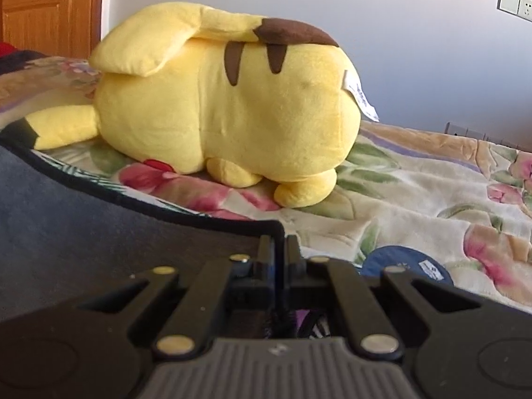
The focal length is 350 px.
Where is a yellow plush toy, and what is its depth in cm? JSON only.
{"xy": [242, 98], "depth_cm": 41.2}
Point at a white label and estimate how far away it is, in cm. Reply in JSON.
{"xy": [352, 83], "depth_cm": 39.9}
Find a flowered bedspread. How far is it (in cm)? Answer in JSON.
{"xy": [513, 223], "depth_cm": 42.9}
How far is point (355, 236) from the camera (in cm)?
38.3
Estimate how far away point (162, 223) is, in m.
0.181
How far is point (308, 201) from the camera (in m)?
0.430
